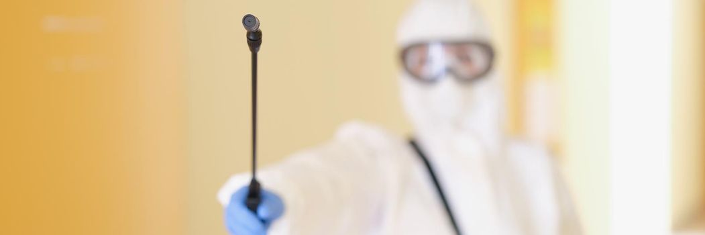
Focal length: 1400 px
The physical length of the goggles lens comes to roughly sixteen centimetres.
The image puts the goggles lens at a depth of two hundred forty-six centimetres.
